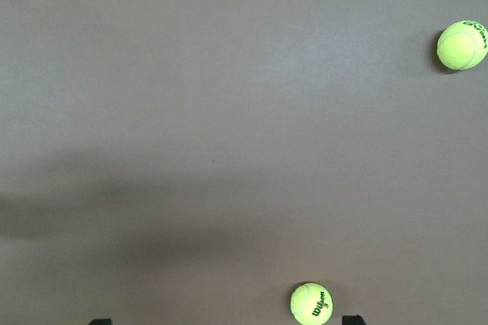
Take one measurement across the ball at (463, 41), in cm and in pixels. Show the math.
True size ≈ 6.5 cm
Opposite edges: (463, 21), (463, 69)
Size in the image = 69 - 21 = 48 px
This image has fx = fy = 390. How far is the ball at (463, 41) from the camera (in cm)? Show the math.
Depth = focal length * true size / size in the image = 390 * 6.5 / 48 = 52.8 cm
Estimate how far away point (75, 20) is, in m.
0.593
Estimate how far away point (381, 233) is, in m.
0.642
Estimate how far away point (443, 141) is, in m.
0.610
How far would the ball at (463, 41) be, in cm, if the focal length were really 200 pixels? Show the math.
Depth = focal length * true size / size in the image = 200 * 6.5 / 48 = 27.1 cm
